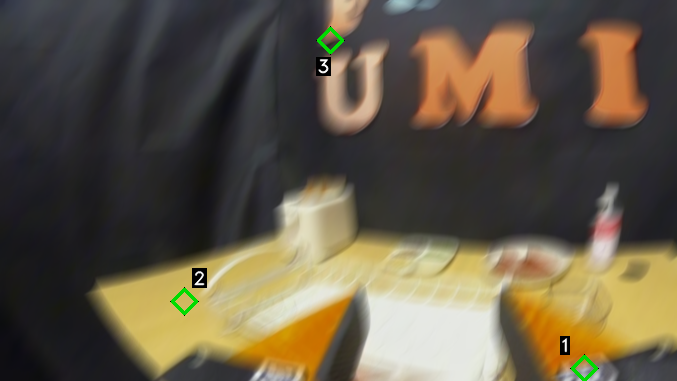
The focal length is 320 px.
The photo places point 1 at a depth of 2 inches.
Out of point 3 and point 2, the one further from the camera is point 3.
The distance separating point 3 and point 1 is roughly 48 inches.
